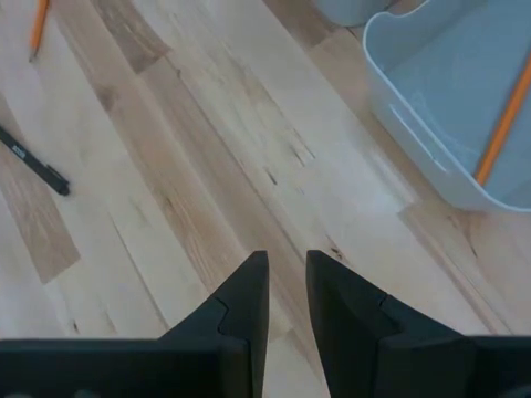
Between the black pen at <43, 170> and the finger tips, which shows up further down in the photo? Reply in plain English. The finger tips are further down in the photo.
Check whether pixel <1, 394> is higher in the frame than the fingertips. No.
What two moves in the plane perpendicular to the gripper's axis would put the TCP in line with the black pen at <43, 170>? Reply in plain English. To center the black pen at <43, 170> on the tool axis, the gripper moves 208 mm to the left and 36 mm down.
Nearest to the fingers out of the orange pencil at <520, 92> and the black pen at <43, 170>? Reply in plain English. Looking at the orange pencil at <520, 92> and the black pen at <43, 170>, the one closer to the robot's fingers is the orange pencil.
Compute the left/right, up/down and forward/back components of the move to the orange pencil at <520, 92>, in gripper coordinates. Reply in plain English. The TCP reaches the orange pencil at <520, 92> after a tool-frame translation of 179 mm to the right, 40 mm up and 166 mm forward.
